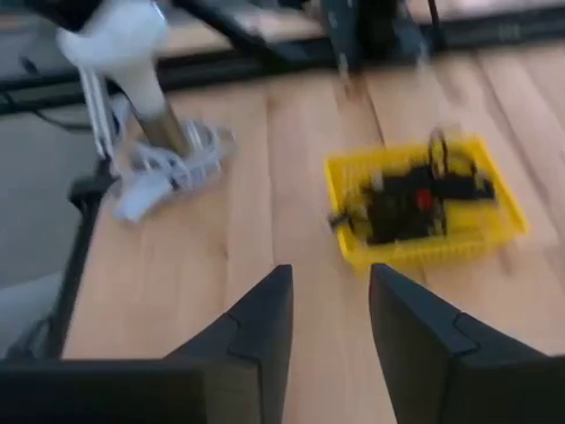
* **pixel (522, 319) camera distance:** 31.1 cm
* **viewer distance to pixel (460, 104):** 46.8 cm
* **distance pixel (460, 104) to pixel (124, 67):** 38.3 cm
* **d(pixel (294, 170), pixel (393, 385)):** 36.4 cm
